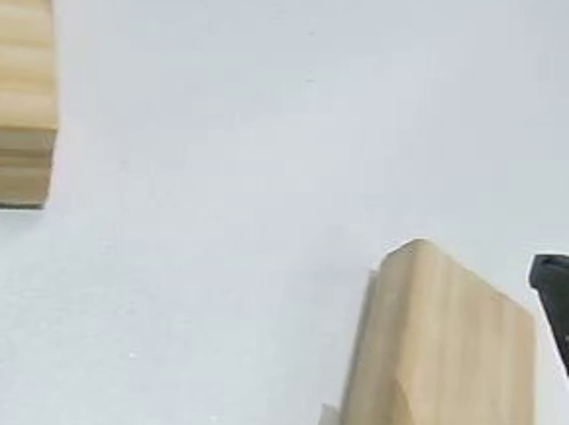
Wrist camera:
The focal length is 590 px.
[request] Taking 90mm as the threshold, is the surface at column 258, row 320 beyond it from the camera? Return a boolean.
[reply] True
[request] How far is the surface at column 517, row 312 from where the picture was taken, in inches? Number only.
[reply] 5.6
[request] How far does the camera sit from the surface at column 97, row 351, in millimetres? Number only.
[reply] 119
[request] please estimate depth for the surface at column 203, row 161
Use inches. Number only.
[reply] 6.1
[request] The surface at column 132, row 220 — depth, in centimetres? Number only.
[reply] 13.7
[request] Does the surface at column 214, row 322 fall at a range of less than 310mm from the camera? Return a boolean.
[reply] True
